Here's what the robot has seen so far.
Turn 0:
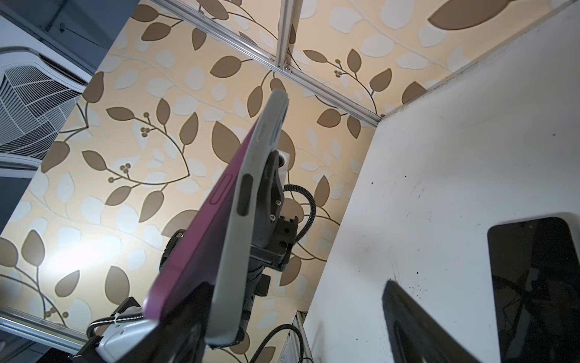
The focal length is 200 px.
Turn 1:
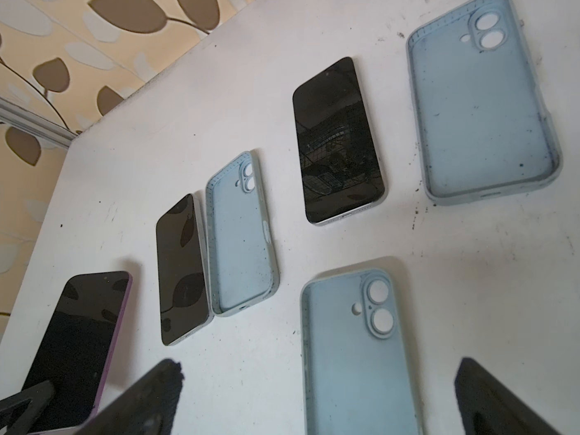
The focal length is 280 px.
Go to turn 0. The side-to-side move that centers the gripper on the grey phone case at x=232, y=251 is 25 millimeters left.
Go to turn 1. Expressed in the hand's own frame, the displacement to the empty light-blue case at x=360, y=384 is 30 millimeters right, 84 millimeters down and 53 millimeters forward.
